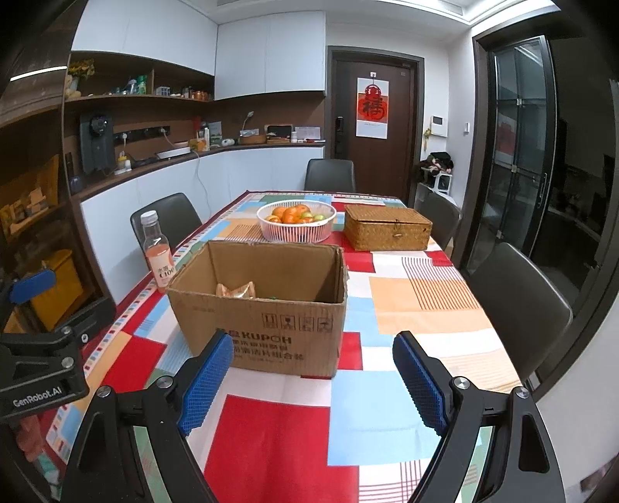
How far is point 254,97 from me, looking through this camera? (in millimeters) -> 1824 mm
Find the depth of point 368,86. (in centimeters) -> 188.0 cm
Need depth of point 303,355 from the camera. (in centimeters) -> 29.8 cm
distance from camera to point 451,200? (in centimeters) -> 186.8 cm
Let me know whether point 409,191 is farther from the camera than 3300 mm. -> no
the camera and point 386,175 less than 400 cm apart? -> yes
